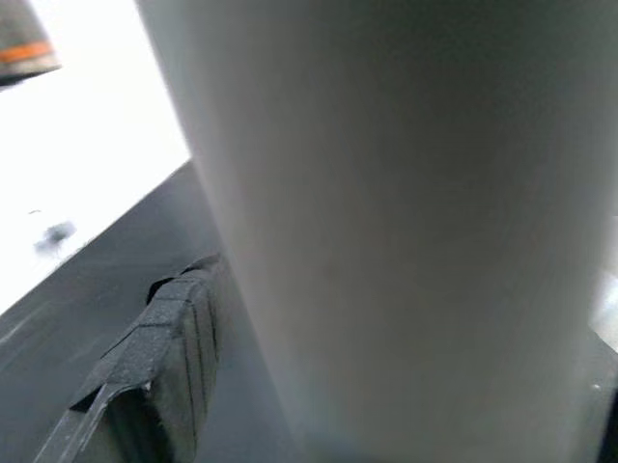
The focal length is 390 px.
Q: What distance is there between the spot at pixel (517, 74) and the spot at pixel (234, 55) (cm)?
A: 4.8 cm
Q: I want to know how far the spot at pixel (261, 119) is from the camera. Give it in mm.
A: 71 mm
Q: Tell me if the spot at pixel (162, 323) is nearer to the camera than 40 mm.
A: no
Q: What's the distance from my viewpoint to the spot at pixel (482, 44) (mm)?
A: 44 mm
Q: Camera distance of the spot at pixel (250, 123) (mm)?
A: 74 mm
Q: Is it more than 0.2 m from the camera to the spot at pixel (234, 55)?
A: no
